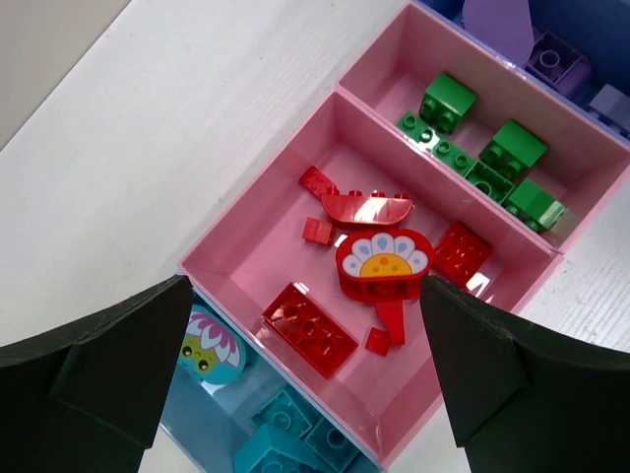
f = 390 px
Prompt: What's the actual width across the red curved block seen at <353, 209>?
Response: approximately 0.8 inches

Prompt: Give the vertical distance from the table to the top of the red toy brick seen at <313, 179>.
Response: approximately 1.1 inches

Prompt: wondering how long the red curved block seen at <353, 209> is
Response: approximately 2.3 inches

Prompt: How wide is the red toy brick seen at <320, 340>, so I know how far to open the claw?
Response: approximately 1.3 inches

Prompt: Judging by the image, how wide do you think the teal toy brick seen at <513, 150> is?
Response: approximately 1.2 inches

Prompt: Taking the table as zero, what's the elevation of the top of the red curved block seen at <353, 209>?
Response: approximately 1.5 inches

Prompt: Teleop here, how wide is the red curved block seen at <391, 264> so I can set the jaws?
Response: approximately 2.3 inches

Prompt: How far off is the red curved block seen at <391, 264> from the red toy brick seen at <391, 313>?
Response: approximately 1.6 inches

